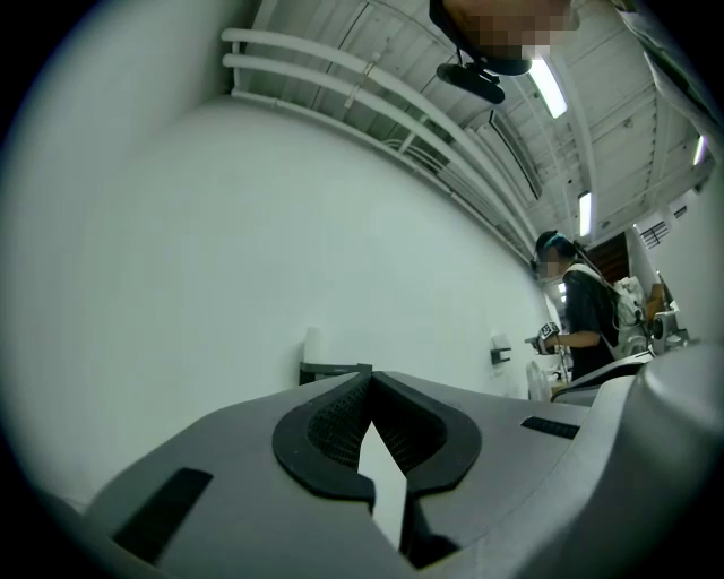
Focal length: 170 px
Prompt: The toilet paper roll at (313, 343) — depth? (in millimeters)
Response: 534 millimeters.

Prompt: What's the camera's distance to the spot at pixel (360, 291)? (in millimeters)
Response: 718 millimeters.

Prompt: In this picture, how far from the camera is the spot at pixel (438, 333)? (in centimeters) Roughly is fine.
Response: 86 centimeters.

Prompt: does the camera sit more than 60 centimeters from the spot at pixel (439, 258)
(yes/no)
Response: Yes.

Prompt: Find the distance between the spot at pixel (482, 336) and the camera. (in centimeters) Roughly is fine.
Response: 107 centimeters.

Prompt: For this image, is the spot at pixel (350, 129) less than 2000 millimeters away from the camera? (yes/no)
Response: Yes.

